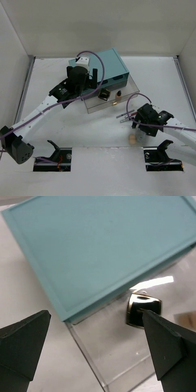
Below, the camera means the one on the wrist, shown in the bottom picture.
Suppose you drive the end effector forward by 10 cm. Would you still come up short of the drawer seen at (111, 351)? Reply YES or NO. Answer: NO
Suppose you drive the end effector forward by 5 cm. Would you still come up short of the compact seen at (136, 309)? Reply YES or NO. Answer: YES
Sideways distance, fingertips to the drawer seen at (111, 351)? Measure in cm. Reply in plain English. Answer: The sideways correction needed to align the end effector with the drawer seen at (111, 351) is 2.4 cm to the right.
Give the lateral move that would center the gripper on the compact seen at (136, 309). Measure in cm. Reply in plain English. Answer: Relative to the jaws, the side-to-side position of the compact seen at (136, 309) is 6.7 cm to the right.
